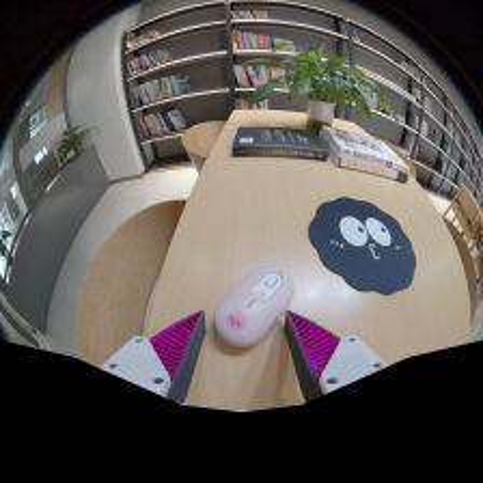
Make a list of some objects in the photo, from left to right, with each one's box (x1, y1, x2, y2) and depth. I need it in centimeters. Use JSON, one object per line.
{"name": "wooden chair", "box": [75, 201, 185, 367], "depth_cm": 32.5}
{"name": "wooden chair", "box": [181, 121, 224, 172], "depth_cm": 76.5}
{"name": "pink computer mouse", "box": [213, 267, 293, 347], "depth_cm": 17.9}
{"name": "black book", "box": [233, 127, 328, 160], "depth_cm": 44.1}
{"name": "black mouse pad", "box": [308, 198, 416, 295], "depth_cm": 26.2}
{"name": "white book", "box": [319, 127, 408, 172], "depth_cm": 39.7}
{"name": "white book", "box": [328, 144, 410, 183], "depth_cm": 39.6}

